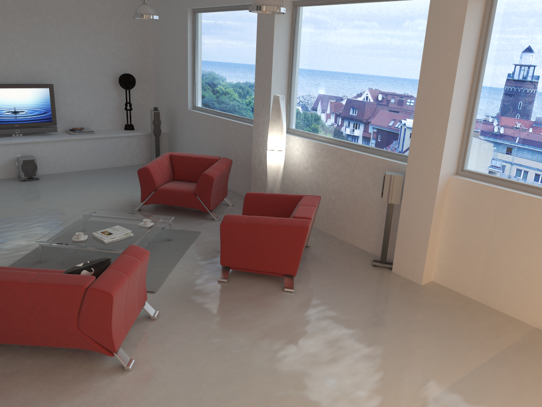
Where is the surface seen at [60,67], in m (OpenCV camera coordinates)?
(-3.94, -2.55, 8.79)

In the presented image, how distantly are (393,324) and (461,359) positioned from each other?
0.65 metres

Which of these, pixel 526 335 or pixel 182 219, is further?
pixel 182 219

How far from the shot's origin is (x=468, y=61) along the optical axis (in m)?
4.47

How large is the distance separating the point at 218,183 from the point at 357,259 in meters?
2.37

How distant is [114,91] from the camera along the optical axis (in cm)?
953

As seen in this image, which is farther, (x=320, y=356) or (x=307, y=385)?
(x=320, y=356)

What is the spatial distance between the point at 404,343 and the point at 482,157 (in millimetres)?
2021

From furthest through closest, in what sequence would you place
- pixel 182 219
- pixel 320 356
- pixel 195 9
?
1. pixel 195 9
2. pixel 182 219
3. pixel 320 356

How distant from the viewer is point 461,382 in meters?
3.57

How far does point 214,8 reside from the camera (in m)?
7.95

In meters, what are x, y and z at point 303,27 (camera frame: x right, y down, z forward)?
(0.44, -2.39, 6.39)

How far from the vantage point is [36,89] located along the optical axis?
27.7 feet

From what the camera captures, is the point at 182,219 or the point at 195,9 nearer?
the point at 182,219

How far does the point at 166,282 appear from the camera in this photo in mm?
4854

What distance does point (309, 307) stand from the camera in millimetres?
4521

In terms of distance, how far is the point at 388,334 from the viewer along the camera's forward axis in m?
4.15

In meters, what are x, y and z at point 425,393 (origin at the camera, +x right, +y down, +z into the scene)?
(1.13, 1.39, 3.43)

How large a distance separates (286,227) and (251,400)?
1.82 m

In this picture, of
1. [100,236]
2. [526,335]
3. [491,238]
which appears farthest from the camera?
[100,236]

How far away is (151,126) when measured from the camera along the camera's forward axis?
935 centimetres

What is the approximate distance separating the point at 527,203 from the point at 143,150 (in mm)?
7365

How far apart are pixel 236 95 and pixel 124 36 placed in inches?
125
